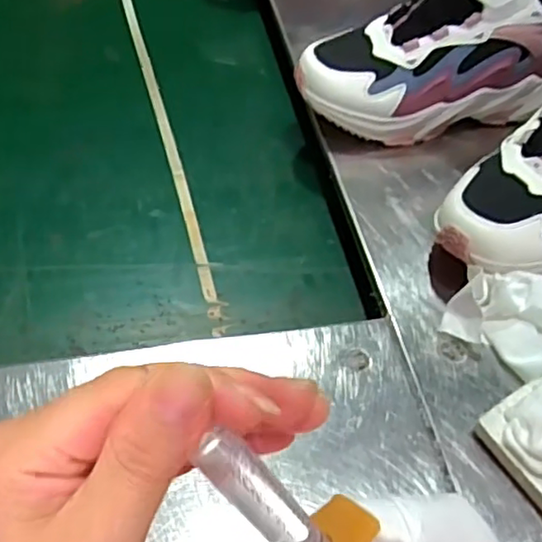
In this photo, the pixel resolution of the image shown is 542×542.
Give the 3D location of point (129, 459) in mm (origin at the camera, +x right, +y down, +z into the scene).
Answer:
(-38, 51, 158)

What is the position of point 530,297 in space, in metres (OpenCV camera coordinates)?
(0.185, 0.024, 0.467)

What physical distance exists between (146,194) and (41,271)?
12.6 centimetres

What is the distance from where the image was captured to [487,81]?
604 millimetres

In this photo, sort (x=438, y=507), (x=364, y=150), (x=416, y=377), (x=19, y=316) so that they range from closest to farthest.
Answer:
(x=438, y=507), (x=416, y=377), (x=19, y=316), (x=364, y=150)

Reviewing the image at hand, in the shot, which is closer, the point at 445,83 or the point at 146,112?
the point at 445,83

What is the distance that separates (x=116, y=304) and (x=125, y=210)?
0.353ft

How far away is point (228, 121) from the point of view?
67.3 centimetres

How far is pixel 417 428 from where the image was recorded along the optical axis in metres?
0.420

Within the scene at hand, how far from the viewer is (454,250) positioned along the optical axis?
0.483m

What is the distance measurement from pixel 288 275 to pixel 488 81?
0.806 ft

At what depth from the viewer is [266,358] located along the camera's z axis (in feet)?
1.458

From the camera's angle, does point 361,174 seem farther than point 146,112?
No

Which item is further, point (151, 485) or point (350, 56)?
point (350, 56)

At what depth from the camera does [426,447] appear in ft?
1.351

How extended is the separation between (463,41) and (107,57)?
0.383 meters

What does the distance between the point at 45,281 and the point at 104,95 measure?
250mm

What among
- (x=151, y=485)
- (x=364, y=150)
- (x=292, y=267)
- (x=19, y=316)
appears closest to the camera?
(x=151, y=485)

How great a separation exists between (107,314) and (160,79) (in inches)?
12.29

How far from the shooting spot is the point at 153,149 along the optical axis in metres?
0.634

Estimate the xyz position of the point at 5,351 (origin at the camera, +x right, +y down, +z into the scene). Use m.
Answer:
(-0.211, 0.064, 0.469)

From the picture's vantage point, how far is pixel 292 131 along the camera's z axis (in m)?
0.671

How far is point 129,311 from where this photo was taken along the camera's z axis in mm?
506
